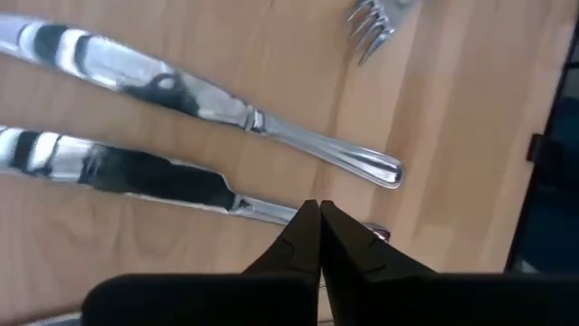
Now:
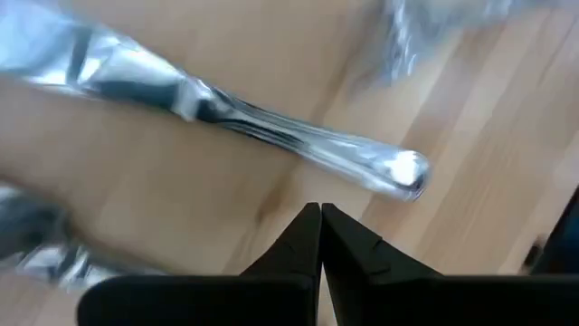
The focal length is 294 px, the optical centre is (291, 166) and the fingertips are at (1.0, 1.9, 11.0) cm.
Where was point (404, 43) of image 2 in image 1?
[385, 22]
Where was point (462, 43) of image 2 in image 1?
[425, 5]
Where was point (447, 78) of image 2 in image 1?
[419, 37]
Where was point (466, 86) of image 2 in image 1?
[436, 36]
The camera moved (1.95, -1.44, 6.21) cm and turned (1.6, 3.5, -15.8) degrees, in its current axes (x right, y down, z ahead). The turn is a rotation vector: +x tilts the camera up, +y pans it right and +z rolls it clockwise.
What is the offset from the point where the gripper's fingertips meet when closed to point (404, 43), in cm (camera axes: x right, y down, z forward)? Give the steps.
In image 1: (385, 22)
Lens distortion: small
With the camera's turn undone = (385, 22) rotated by (-1.6, -3.5, 15.8) degrees = (398, 62)
Disparity in y = 62 - 43 = 19 px
Pixels from centre = 62 - 166 = -104 px
Depth = (focal length × move down - pixels from centre × move ahead) / disparity = (294 × (-1.44) - (-104) × 6.21) / 19 = (-423.36 - (-645.84)) / 19 = 222.48 / 19 = 11.7 cm
Right of the camera = (x - centre x) × depth / focal length = (404 - 291) × 11.7 / 294 = 4.5 cm
Down from the camera = (y - centre y) × depth / focal length = (43 - 166) × 11.7 / 294 = -4.9 cm
From the fingertips = (right, down, depth) - fingertips = (4.5, -4.9, 11.7) - (1.0, 1.9, 11.0) = (3.5, -6.8, 0.7) cm
If I closed now, would that point be between the fingertips? no
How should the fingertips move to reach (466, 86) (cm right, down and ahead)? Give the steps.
In image 1: (436, 36)
Lens distortion: small
With the camera's turn undone = (436, 36) rotated by (-1.6, -3.5, 15.8) degrees = (440, 89)
Disparity in x = 440 - 466 = -26 px
Pixels from centre = 440 - 291 = 149 px
Depth = (focal length × move right - pixels from centre × move ahead) / disparity = (294 × 1.95 - 149 × 6.21) / (-26) = (573.3 - 925.29) / (-26) = -351.99 / (-26) = 13.5 cm
Right of the camera = (x - centre x) × depth / focal length = (466 - 291) × 13.5 / 294 = 8.0 cm
Down from the camera = (y - centre y) × depth / focal length = (86 - 166) × 13.5 / 294 = -3.7 cm
From the fingertips = (right, down, depth) - fingertips = (8.0, -3.7, 13.5) - (1.0, 1.9, 11.0) = (7.0, -5.6, 2.5) cm
If I closed now, would that point be between the fingertips? no
